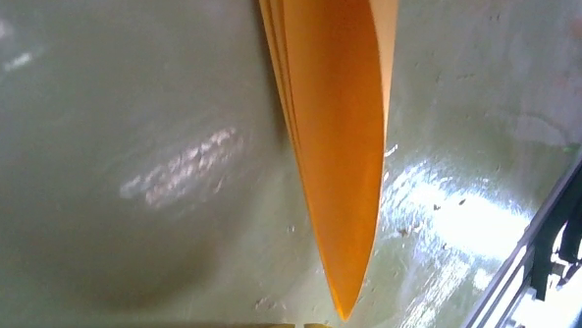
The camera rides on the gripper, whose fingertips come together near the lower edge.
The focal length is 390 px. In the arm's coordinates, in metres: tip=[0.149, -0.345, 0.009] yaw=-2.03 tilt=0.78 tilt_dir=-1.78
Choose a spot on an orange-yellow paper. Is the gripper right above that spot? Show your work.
Orange-yellow paper: at (329, 12)
Spot straight below the gripper: (299, 318)
Offset right in the image ≈ -0.003 m
Offset up in the image ≈ 0.068 m
Image right, in the arm's axes = (cos(yaw), sin(yaw)) = (cos(-2.03), sin(-2.03)) = (-0.443, -0.896)
Image up, in the arm's axes = (-sin(yaw), cos(yaw)) = (0.896, -0.443)
Move = offset right * image right + offset up * image up = -0.003 * (-0.443, -0.896) + 0.068 * (0.896, -0.443) = (0.062, -0.027) m
Goal = tip + move = (0.149, -0.345) + (0.062, -0.027) = (0.211, -0.372) m
Distance to move = sqrt(0.062^2 + (-0.027)^2) = 0.068 m
Lined up (within 0.02 m)? 0.068 >= 0.02, so no
